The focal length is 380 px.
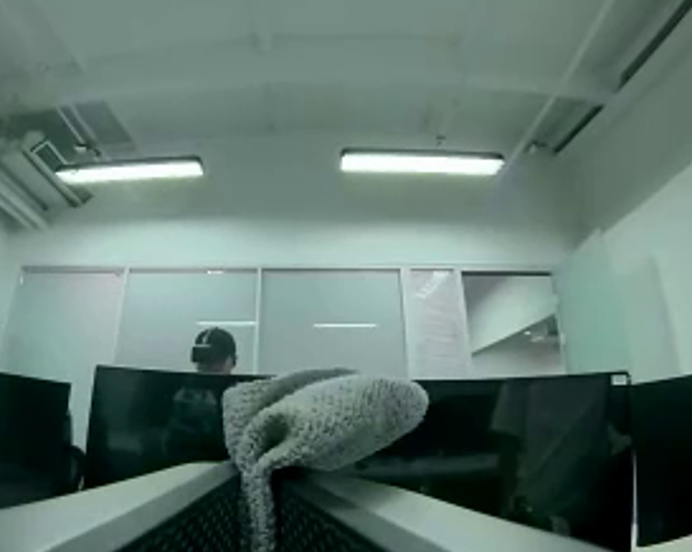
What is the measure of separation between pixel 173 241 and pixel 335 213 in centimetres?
145.1

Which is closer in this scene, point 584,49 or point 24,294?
point 584,49

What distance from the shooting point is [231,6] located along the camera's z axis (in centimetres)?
213.8

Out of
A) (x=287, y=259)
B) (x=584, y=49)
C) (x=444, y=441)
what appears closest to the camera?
(x=444, y=441)

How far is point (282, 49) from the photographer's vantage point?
2530mm

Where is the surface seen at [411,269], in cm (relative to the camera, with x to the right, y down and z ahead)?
(55.0, -5.3, 323.2)

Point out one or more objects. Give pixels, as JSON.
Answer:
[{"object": "cloth", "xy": [305, 414]}]

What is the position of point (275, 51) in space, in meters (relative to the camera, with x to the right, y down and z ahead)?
(-0.462, -1.640, 2.521)

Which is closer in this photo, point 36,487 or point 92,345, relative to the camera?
point 36,487

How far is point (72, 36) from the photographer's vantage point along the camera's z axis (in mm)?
2028

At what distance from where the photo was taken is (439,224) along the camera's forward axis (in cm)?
341.6

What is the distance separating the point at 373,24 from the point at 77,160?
2.85m

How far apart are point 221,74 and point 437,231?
217.5 cm

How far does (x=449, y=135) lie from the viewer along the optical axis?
3576 millimetres

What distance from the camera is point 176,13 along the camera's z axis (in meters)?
2.10

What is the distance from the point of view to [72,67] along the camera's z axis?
2292 mm

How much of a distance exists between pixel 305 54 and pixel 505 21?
145.1cm

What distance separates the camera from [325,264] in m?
3.16
